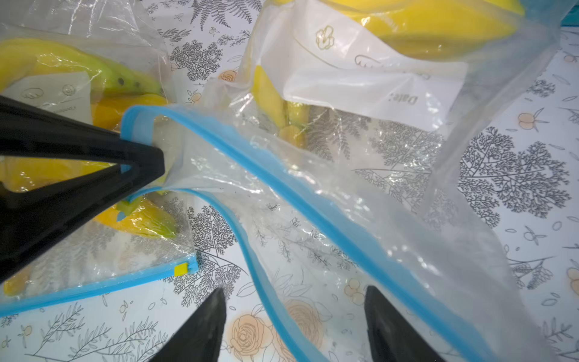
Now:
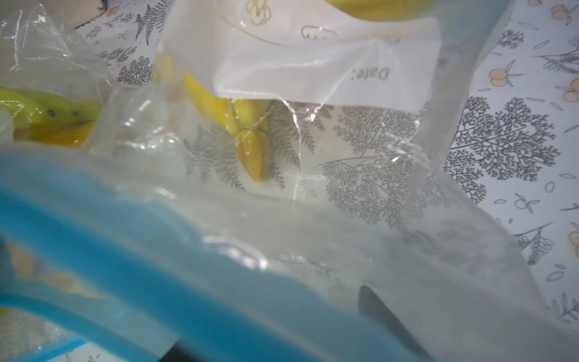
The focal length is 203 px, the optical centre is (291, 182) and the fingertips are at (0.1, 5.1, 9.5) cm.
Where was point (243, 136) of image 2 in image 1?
[288, 132]
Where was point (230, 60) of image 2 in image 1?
[299, 73]
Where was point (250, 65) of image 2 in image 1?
[312, 79]
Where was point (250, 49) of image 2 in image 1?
[314, 67]
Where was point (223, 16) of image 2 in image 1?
[297, 39]
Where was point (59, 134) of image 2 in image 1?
[117, 99]
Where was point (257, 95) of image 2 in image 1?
[313, 102]
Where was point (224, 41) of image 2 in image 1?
[296, 59]
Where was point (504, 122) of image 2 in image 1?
[526, 161]
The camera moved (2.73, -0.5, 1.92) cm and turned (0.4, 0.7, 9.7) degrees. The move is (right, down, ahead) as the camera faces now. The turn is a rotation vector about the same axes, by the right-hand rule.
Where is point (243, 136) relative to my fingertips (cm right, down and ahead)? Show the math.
Match in image 1: (288, 132)
Lens distortion: small
With the camera's turn undone = (288, 132) rotated by (-0.4, -0.7, -9.7) degrees = (277, 135)
Disparity in x = 277 - 243 = 34 px
Pixels from centre = 277 - 291 = -14 px
Depth = (focal length * move right - pixels from centre * move ahead) / disparity = (203 * 2.73 - (-14) * 1.92) / 34 = (554.19 - (-26.88)) / 34 = 581.07 / 34 = 17.1 cm
Right of the camera: about -4.1 cm
Down from the camera: about -3.6 cm
Offset = (right, down, depth) - fingertips = (-4.1, -3.6, 17.1) - (0.1, 5.1, 9.5) = (-4.2, -8.7, 7.6) cm
Would closing now pinch that exact spot? no
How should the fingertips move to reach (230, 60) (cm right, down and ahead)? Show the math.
Match in image 1: (299, 73)
Lens distortion: small
With the camera's turn undone = (299, 73) rotated by (-0.4, -0.7, -9.7) degrees = (278, 75)
Disparity in x = 278 - 230 = 48 px
Pixels from centre = 278 - 291 = -13 px
Depth = (focal length * move right - pixels from centre * move ahead) / disparity = (203 * 2.73 - (-13) * 1.92) / 48 = (554.19 - (-24.96)) / 48 = 579.15 / 48 = 12.1 cm
Right of the camera: about -3.7 cm
Down from the camera: about -6.8 cm
Offset = (right, down, depth) - fingertips = (-3.7, -6.8, 12.1) - (0.1, 5.1, 9.5) = (-3.8, -11.9, 2.6) cm
Would closing now pinch that exact spot? no
